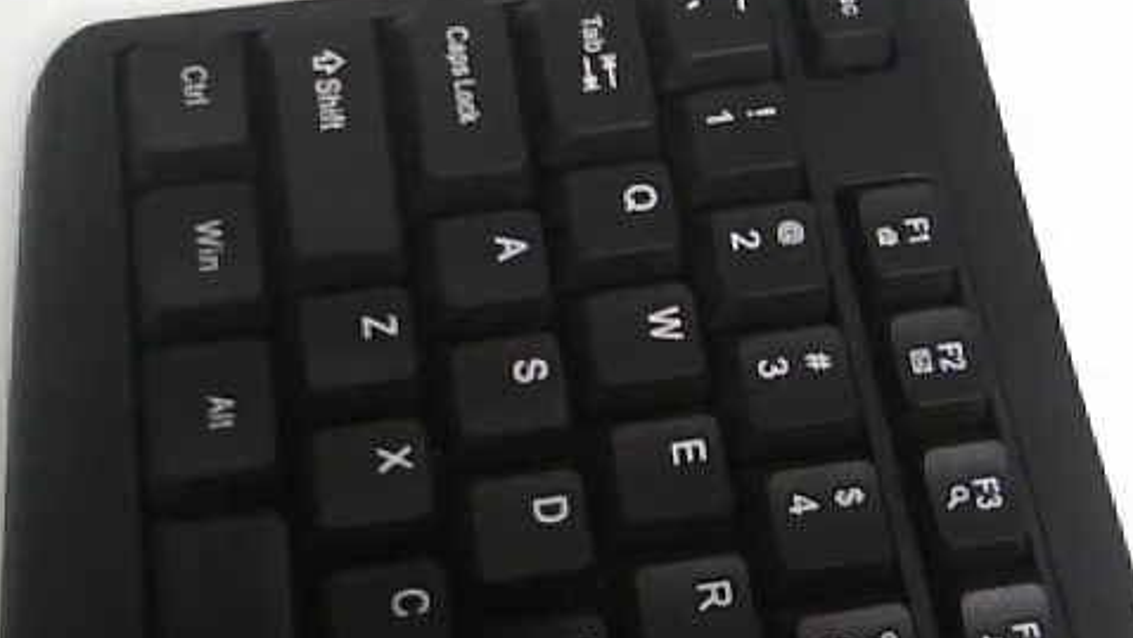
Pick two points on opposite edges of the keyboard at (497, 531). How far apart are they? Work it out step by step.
Real span ≈ 14.5 cm
Edges: (8, 531), (1119, 531)
Span in pixels = 1119 − 8 = 1111 px
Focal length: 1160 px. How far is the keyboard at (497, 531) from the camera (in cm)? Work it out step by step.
Depth = focal length × real span / span in pixels = 1160 × 14.5 / 1111 = 15.1 cm
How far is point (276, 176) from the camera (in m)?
0.164
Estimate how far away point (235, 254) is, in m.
0.159
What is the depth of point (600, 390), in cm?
15.5
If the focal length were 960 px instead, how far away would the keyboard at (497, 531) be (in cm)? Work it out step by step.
Depth = focal length × real span / span in pixels = 960 × 14.5 / 1111 = 12.5 cm
